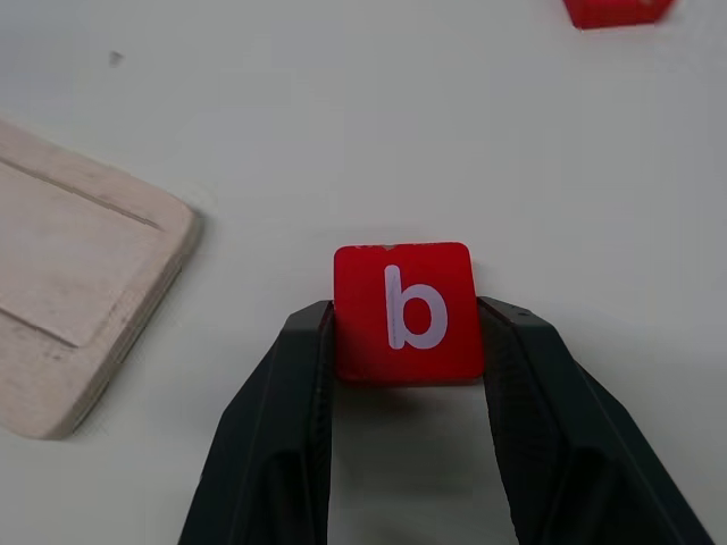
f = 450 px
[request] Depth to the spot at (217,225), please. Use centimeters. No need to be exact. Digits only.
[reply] 11
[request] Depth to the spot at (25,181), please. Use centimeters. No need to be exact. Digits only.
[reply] 11
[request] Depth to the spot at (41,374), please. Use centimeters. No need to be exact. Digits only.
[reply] 9
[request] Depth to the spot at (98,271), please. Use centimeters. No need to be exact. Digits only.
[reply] 10
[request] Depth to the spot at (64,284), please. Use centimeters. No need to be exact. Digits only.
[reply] 10
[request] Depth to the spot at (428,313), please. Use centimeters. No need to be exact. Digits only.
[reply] 9
